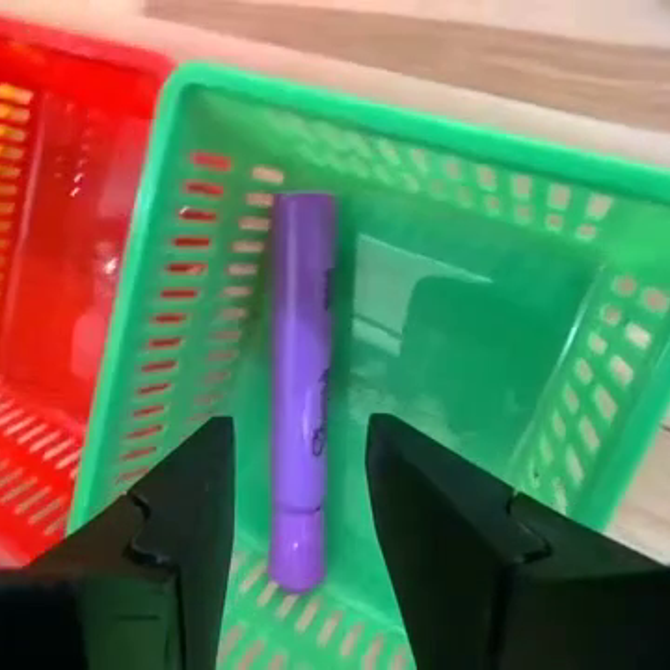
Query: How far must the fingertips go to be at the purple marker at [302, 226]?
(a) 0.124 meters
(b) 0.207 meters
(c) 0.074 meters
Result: c
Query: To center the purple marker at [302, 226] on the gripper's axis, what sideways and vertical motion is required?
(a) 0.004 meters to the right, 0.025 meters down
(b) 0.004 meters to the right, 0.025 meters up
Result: b
